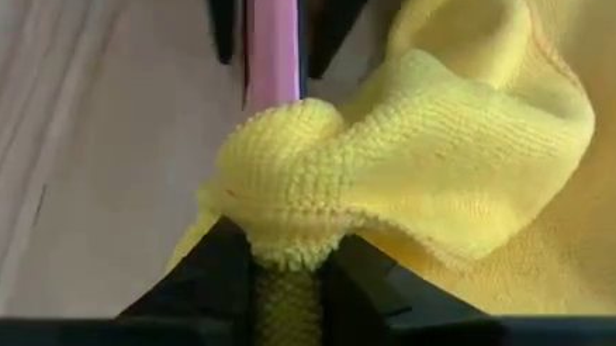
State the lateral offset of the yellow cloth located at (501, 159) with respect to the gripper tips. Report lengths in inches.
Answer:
Right by 2.1 in
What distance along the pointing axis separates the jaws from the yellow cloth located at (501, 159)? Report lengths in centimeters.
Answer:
0.8 cm
